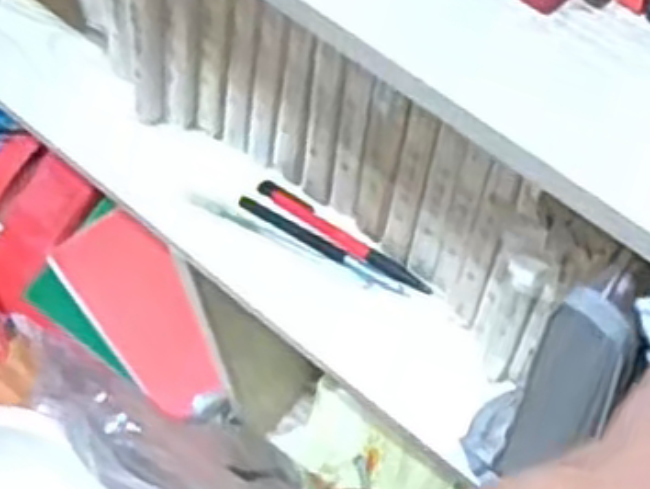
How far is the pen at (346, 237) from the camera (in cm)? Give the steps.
Opposite edges: (260, 182), (428, 294)
True size parallel to the image plane ~ 13.5 cm
Size in the image = sqrt((428 - 260)**2 + (294 - 182)**2) = 202 px
Focal length ~ 1240 px
Distance = focal length * true size / size in the image = 1240 * 13.5 / 202 = 82.9 cm
